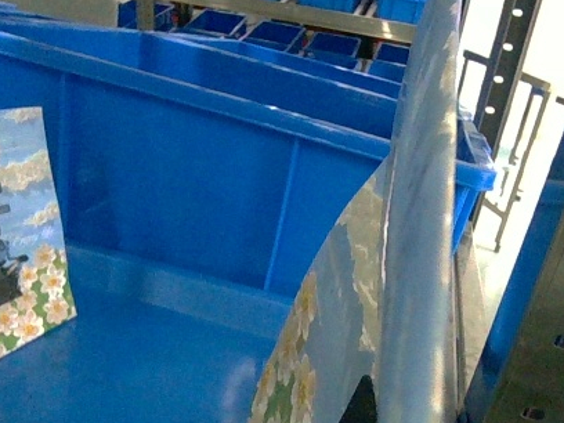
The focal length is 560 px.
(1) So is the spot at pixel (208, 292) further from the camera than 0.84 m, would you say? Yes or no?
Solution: no
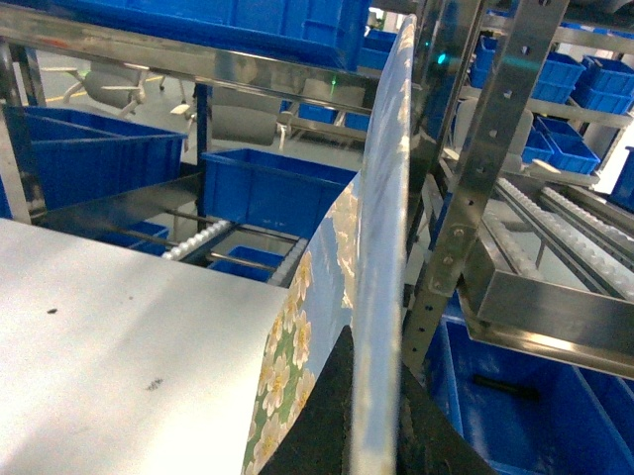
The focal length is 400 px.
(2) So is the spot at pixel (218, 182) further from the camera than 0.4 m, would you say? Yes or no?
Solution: yes
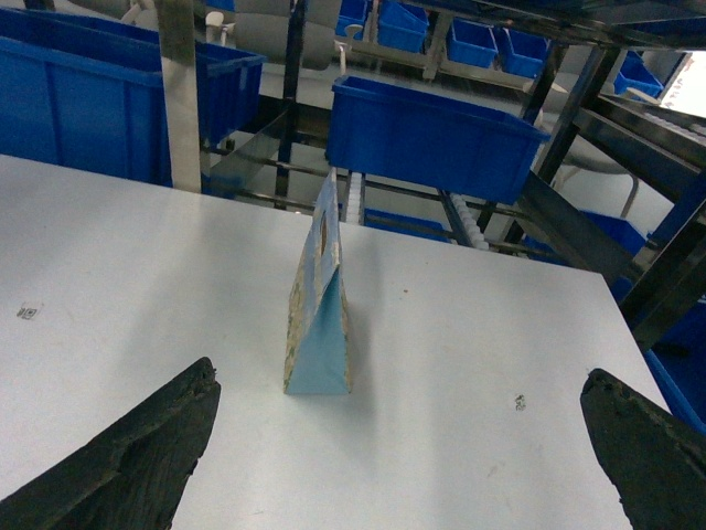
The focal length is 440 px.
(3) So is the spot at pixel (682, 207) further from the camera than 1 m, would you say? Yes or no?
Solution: no
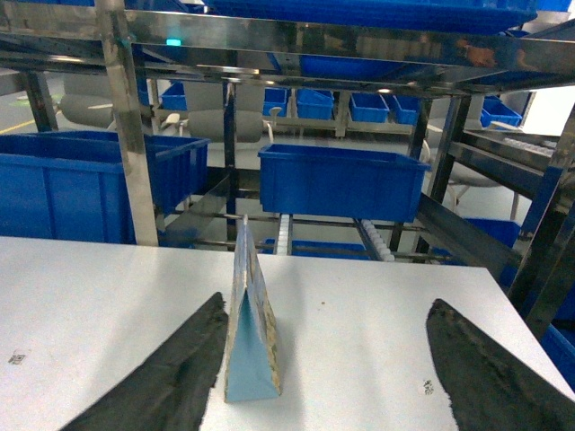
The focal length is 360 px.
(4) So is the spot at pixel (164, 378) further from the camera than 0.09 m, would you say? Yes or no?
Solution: no
